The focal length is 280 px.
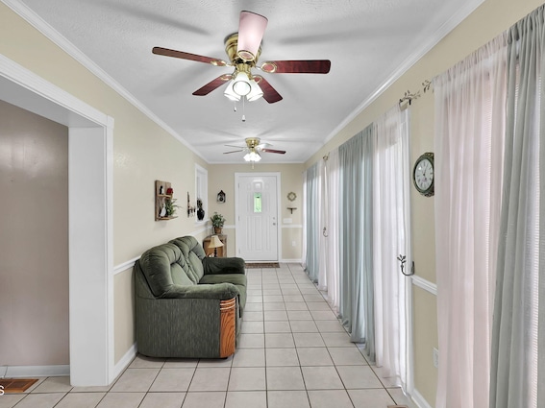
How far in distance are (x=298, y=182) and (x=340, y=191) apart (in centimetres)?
337

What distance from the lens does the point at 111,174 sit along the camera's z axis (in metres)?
2.36

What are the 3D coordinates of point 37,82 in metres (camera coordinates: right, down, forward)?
(-1.37, -0.71, 1.61)

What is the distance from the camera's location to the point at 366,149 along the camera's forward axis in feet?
9.24

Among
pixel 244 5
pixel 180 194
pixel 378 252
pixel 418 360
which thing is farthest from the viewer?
pixel 180 194

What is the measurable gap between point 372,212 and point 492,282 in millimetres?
1428

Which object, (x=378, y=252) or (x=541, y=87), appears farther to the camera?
(x=378, y=252)

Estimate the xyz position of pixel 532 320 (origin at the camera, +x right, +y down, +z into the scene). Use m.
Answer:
(1.00, 0.45, 1.14)

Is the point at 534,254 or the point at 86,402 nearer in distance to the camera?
the point at 534,254

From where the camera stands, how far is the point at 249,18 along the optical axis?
4.31 feet

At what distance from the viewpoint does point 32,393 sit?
2.21 m

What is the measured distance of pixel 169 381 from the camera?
7.86ft

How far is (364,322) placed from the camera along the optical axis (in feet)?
9.98

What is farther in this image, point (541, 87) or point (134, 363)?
point (134, 363)

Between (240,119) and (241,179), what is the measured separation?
11.5ft

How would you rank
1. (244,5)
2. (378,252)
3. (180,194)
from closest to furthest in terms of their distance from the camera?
(244,5)
(378,252)
(180,194)

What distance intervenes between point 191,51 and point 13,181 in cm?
198

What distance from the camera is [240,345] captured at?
301 cm

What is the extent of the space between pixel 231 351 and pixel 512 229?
2432 millimetres

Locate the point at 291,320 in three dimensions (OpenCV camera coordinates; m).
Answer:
(0.24, 1.49, 3.66)

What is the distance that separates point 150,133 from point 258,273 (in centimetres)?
381

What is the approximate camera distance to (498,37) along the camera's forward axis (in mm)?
1314

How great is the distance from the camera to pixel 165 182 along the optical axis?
359 cm
